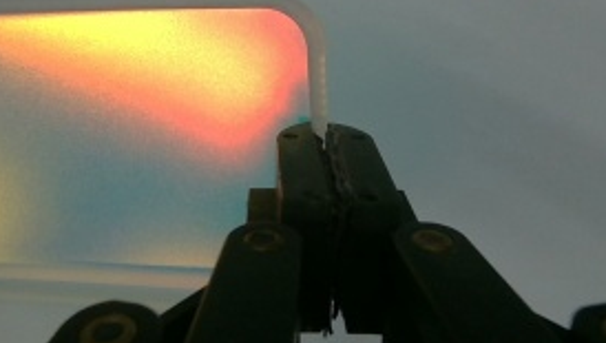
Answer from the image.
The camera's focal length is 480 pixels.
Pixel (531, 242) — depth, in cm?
20.6
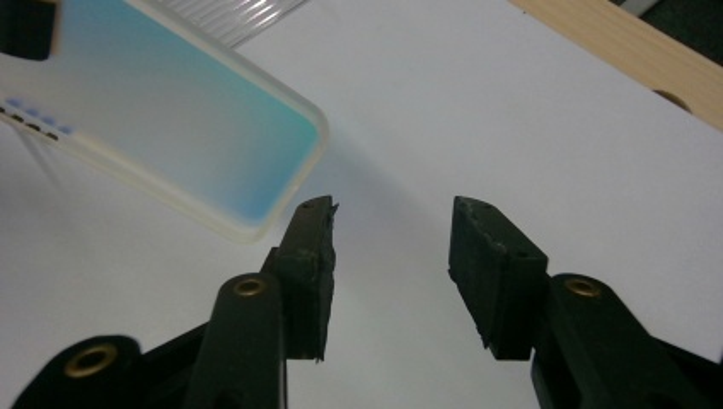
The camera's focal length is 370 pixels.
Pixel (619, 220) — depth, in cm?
25.9
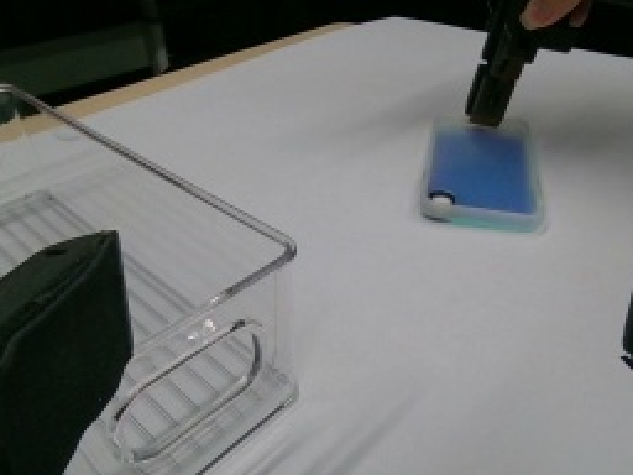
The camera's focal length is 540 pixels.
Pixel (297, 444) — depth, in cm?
20.4
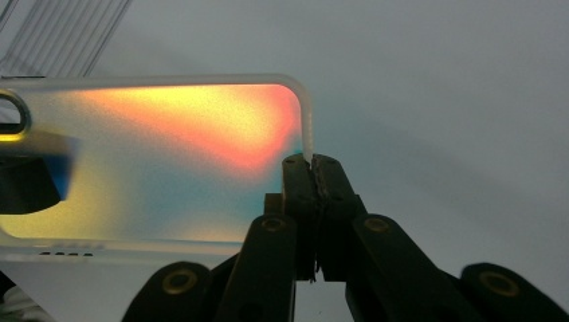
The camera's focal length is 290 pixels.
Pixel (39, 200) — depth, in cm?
16.6
